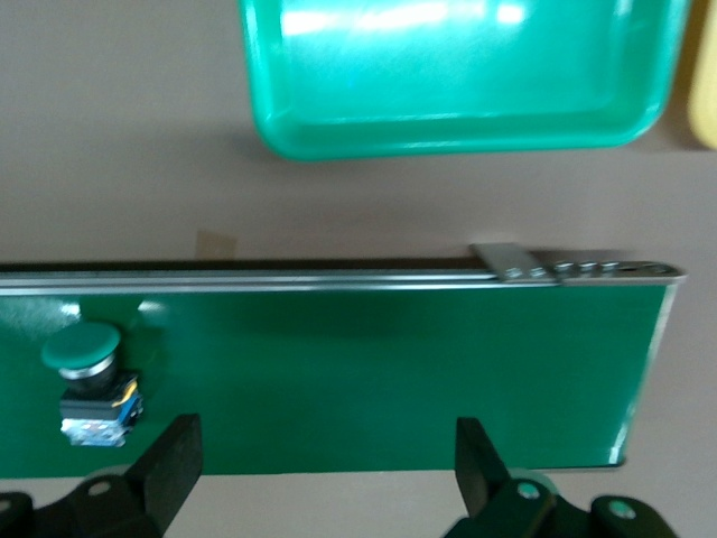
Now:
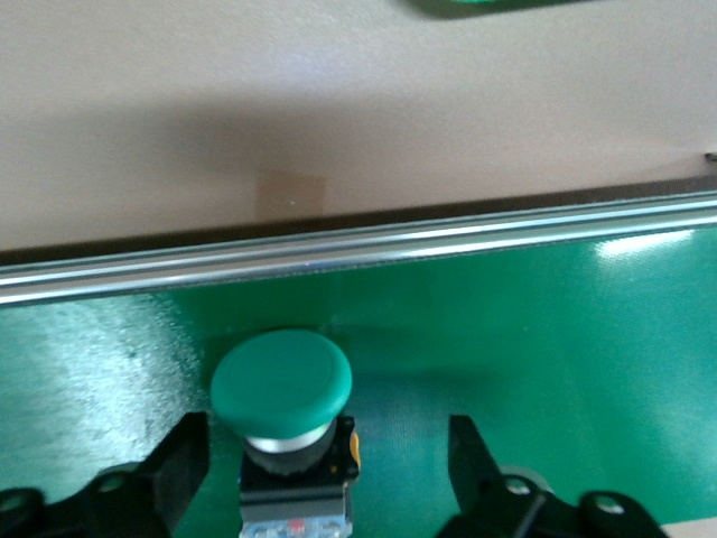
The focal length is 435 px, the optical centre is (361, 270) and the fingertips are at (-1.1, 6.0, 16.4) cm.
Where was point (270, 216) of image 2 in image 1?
[204, 256]
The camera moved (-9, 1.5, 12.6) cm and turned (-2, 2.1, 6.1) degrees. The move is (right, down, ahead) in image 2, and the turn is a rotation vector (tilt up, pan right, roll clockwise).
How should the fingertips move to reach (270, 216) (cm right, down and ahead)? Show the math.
Same point in image 1: (204, 256)
Lens distortion: small
Without the rotation = (204, 256) rotated by (2, -2.1, -6.1) degrees = (184, 258)
Parallax in x = 184 − 270 = -86 px
Pixels from centre = 184 − 361 = -177 px
Depth = (focal length × move right − pixels from centre × move ahead) / parallax = (435 × (-9) − (-177) × 12.6) / (-86) = (-3915 − (-2230.2)) / (-86) = -1684.8 / (-86) = 19.6 cm
Right of the camera = (x − centre x) × depth / focal length = (270 − 361) × 19.6 / 435 = -4.1 cm
Down from the camera = (y − centre y) × depth / focal length = (216 − 270) × 19.6 / 435 = -2.4 cm
From the fingertips = (right, down, depth) − fingertips = (-4.1, -2.4, 19.6) − (-1.1, 6.0, 16.4) = (-3.0, -8.4, 3.2) cm
Between the fingers? no
